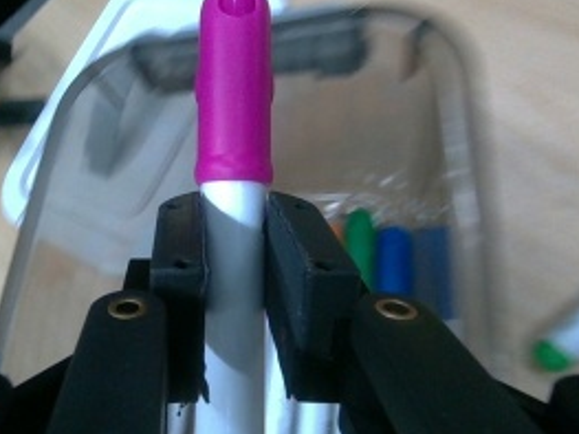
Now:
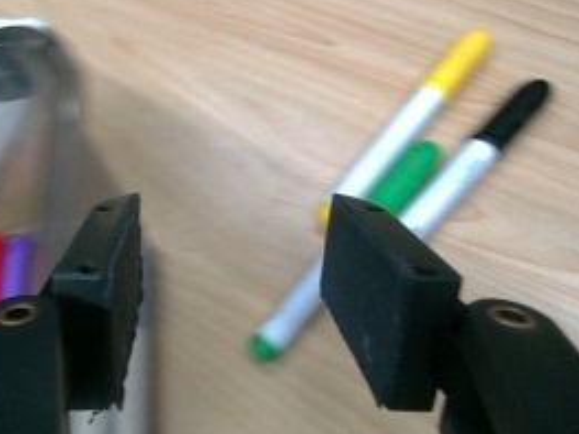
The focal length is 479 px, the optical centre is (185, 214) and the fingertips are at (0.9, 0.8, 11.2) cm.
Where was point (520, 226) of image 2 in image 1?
out of view
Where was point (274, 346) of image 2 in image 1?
[569, 357]
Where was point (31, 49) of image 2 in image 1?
[400, 27]
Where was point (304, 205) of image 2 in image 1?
out of view
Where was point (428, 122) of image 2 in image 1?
out of view
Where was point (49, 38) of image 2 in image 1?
[424, 20]
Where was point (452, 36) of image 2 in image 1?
out of view
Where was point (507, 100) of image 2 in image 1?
out of view
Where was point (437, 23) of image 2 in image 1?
out of view
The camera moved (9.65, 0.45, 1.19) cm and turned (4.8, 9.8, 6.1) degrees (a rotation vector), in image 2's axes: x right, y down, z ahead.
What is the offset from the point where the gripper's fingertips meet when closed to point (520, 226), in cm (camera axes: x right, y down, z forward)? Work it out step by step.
Same point in image 1: out of view, so can't triangulate
Depth by eye ~ 21.9 cm
Right of the camera ~ 15.5 cm
Down from the camera ~ 0.6 cm
From the fingertips = (right, down, depth) - fingertips = (15.5, 0.6, 21.9) - (0.9, 0.8, 11.2) = (14.6, -0.2, 10.7) cm
Between the fingers? no
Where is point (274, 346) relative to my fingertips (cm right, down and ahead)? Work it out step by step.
Same point in image 1: (569, 357)
Lens distortion: small
Corrected for the turn = (569, 357) rotated by (-4.8, -9.8, -6.1) degrees = (470, 349)
Disparity in x = 470 - 274 = 196 px
Pixels from centre = 470 - 185 = 285 px
Depth = (focal length * move right - pixels from centre * move ahead) / disparity = (479 * 9.65 - 285 * 1.19) / 196 = (4622.35 - 339.15) / 196 = 4283.2 / 196 = 21.9 cm
Right of the camera = (x - centre x) * depth / focal length = (274 - 185) * 21.9 / 479 = 4.1 cm
Down from the camera = (y - centre y) * depth / focal length = (346 - 214) * 21.9 / 479 = 6.0 cm
From the fingertips = (right, down, depth) - fingertips = (4.1, 6.0, 21.9) - (0.9, 0.8, 11.2) = (3.2, 5.2, 10.7) cm
Between the fingers? no
